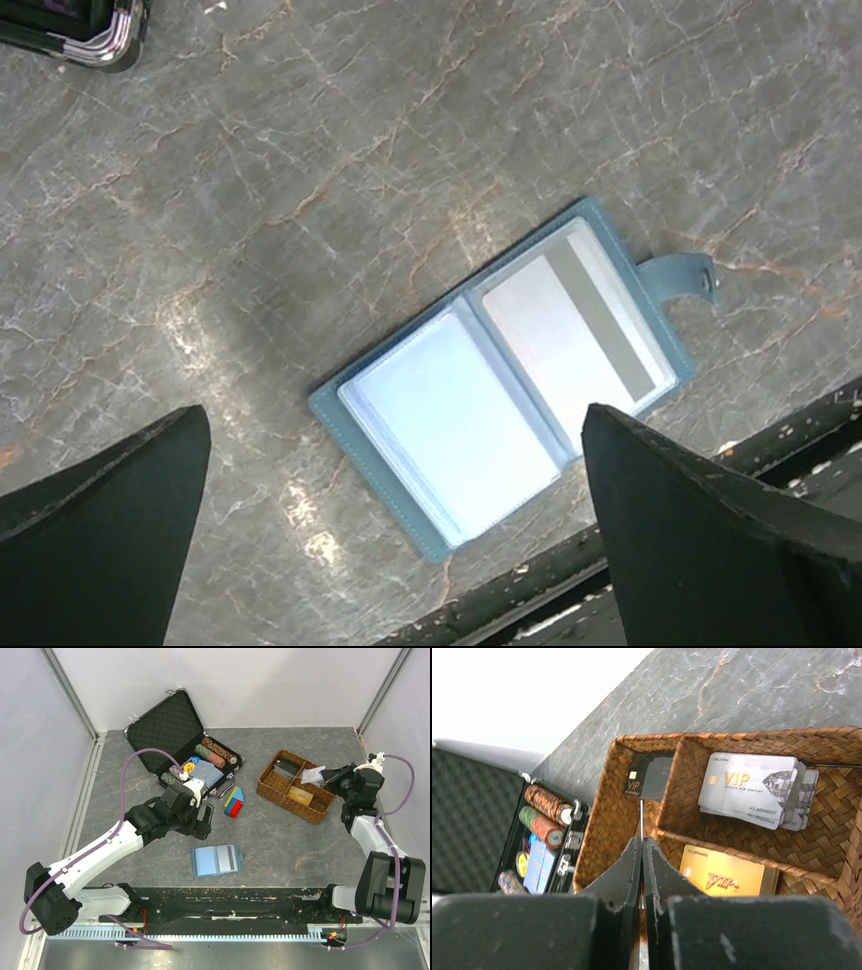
Counting only the direction the gripper points, the holder @ 504,377 is ahead of the jaw tips by 9.4 centimetres.
In the left-right direction, the holder @ 504,377 is displaced from the claw by 4.7 centimetres right.
